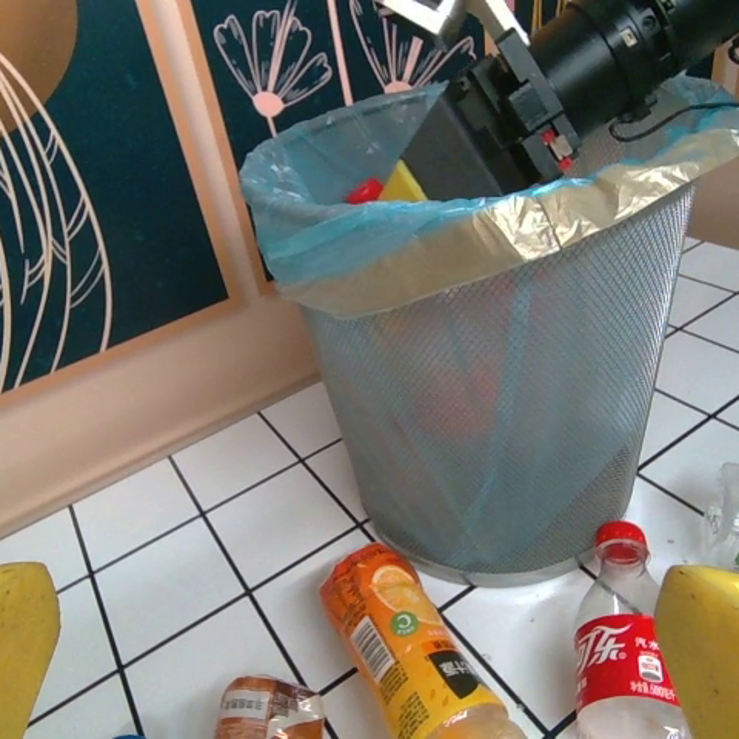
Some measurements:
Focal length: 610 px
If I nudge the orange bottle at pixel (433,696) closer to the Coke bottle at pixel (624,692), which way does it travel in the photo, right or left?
Right.
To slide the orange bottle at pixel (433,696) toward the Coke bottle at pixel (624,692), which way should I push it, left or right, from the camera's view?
Right.
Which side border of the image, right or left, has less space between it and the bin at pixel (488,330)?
Right.
